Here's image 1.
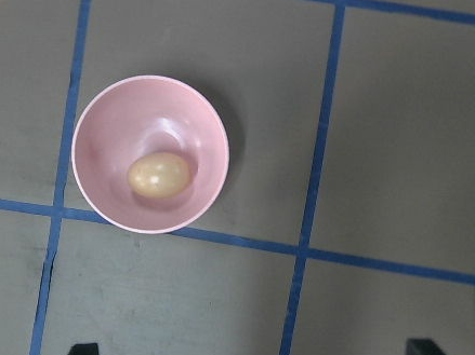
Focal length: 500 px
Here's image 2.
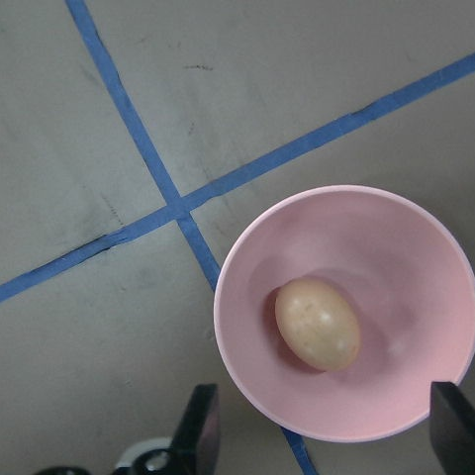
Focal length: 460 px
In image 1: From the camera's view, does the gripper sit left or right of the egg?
right

